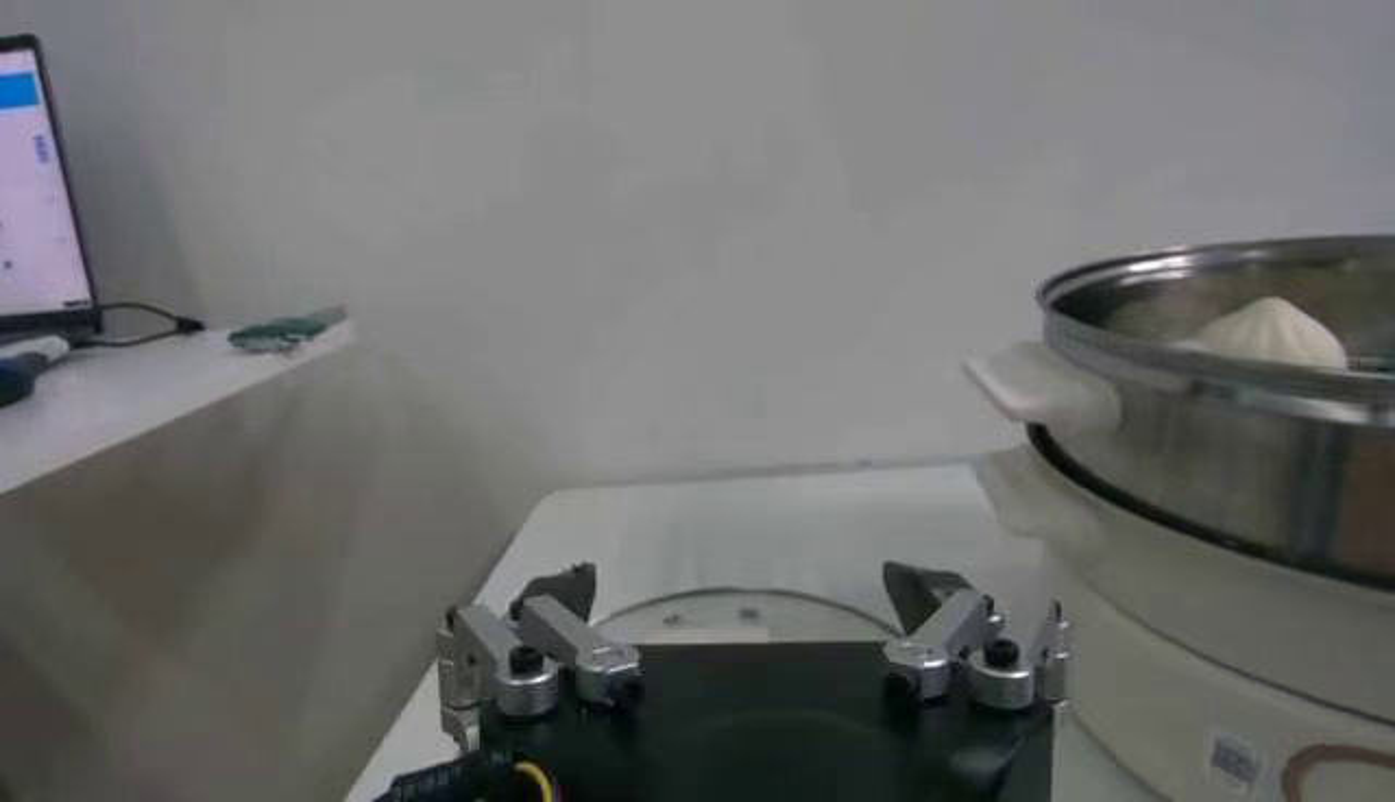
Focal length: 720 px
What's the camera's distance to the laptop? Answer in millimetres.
635
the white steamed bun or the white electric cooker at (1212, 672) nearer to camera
white electric cooker
